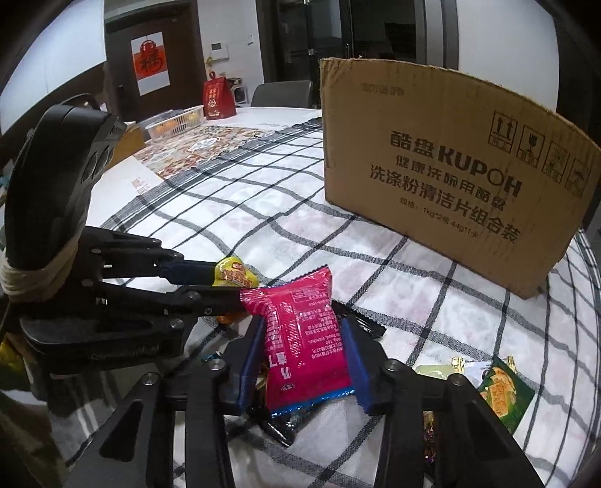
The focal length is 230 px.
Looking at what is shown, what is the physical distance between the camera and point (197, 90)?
1.697 m

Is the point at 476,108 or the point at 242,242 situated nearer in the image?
the point at 476,108

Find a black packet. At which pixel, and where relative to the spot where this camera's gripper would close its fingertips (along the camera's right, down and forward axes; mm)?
(288, 421), offset (-9, 48, -30)

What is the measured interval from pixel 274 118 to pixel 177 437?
2.453 feet

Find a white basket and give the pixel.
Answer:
[176, 120]

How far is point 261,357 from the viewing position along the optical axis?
0.317 ft

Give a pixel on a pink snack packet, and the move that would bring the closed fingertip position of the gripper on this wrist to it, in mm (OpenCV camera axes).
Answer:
(300,337), offset (-3, 1, -24)

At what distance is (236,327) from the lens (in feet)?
0.490

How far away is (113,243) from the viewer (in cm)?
12.0

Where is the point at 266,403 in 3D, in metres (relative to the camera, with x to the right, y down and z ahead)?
(-0.019, 0.073, 0.100)

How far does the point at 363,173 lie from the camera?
18.6cm

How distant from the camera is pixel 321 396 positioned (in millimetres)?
100

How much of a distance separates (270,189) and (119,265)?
0.199m

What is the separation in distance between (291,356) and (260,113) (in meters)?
0.867

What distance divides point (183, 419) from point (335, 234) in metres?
0.190

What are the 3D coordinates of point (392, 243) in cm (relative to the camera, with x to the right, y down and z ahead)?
(7.9, -1.3, 19.5)

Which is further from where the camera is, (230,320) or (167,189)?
(167,189)

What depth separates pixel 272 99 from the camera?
825 millimetres

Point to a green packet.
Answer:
(504, 391)

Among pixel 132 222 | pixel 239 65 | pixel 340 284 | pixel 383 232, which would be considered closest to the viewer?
pixel 340 284

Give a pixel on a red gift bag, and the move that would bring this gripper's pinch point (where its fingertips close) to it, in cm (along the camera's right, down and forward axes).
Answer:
(218, 100), offset (-33.4, -65.6, 57.8)

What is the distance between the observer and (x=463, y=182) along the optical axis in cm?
12.8
